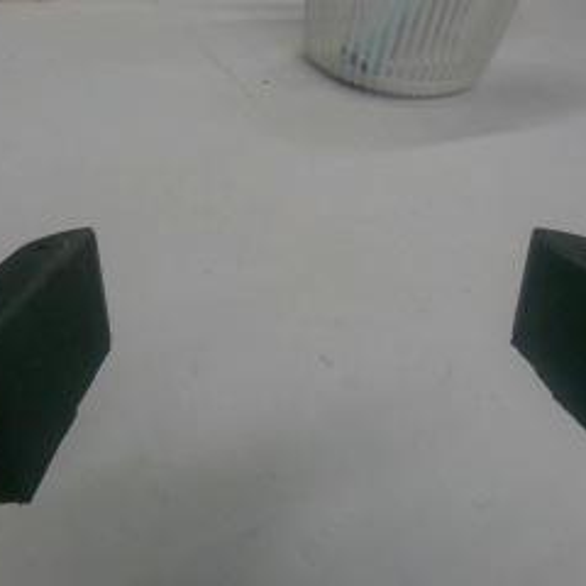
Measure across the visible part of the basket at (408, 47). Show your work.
True size ≈ 11.7 cm
Opposite edges: (303, 48), (494, 48)
Size in the image = 494 - 303 = 191 px
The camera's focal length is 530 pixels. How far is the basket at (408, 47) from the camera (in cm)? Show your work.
Distance = focal length × true size / size in the image = 530 × 11.7 / 191 = 32.5 cm
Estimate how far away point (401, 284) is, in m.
0.206
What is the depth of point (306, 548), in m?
0.132
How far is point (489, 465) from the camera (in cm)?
15.7
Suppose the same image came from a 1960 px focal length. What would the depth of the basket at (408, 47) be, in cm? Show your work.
Distance = focal length × true size / size in the image = 1960 × 11.7 / 191 = 120.1 cm
